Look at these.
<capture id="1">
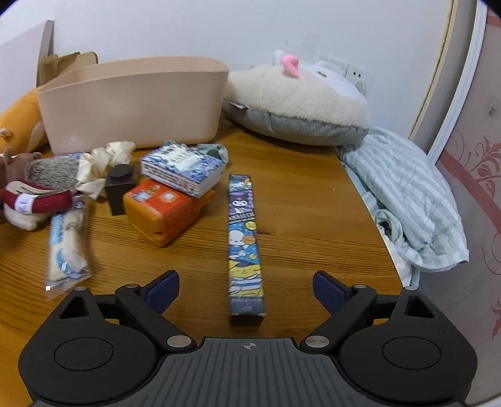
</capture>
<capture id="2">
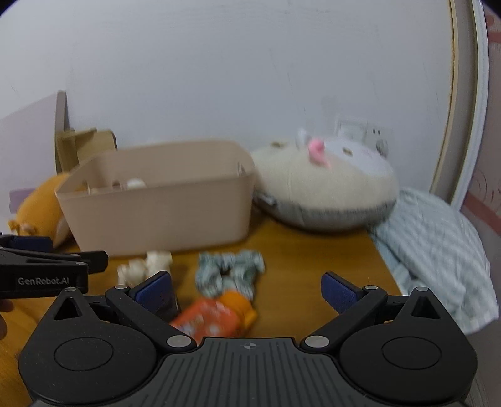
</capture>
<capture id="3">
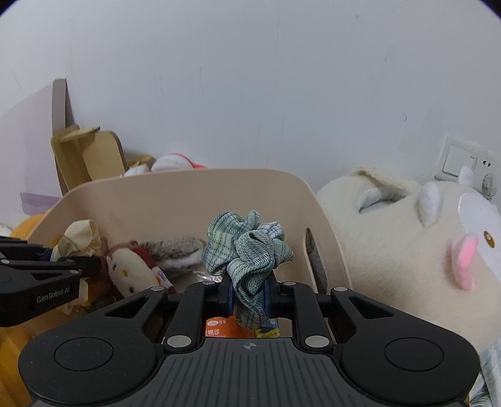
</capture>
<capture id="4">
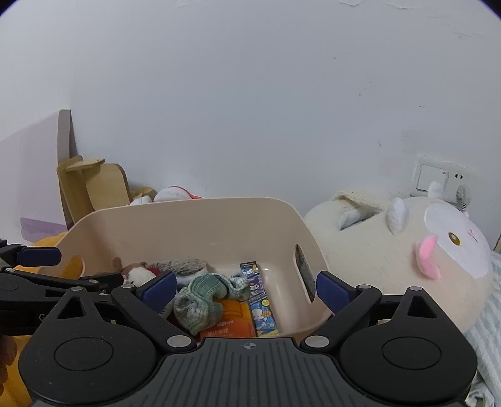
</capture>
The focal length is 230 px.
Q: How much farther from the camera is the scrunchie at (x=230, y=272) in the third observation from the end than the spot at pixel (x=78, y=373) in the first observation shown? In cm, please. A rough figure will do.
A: 23 cm
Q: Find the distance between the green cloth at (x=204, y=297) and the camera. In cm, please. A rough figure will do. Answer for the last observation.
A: approx. 20 cm
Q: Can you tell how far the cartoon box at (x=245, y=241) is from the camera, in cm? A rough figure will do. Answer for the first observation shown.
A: approx. 19 cm
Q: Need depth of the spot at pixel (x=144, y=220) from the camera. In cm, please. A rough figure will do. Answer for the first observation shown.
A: approx. 18 cm
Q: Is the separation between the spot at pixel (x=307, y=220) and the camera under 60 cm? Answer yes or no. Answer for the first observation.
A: yes
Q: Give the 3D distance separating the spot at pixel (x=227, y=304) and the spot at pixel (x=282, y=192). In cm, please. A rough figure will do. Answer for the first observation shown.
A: approx. 16 cm
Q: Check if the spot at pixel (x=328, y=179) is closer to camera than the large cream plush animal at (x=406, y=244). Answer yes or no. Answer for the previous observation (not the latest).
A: no
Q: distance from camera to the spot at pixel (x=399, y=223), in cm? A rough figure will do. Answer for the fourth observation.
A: approx. 20 cm
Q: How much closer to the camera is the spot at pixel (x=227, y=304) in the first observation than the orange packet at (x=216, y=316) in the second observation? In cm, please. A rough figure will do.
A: 3 cm
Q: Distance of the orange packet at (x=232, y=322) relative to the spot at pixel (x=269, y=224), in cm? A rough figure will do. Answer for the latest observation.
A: approx. 15 cm
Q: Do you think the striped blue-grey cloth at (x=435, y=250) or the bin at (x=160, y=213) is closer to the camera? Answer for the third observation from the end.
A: the bin
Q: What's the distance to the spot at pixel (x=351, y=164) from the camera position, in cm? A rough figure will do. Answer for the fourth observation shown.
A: approx. 39 cm
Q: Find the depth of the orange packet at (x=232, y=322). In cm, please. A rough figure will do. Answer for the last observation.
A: approx. 20 cm
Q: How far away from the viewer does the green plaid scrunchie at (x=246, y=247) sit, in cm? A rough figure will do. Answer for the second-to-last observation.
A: approx. 12 cm
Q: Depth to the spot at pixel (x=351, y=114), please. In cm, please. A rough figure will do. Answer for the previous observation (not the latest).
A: approx. 30 cm
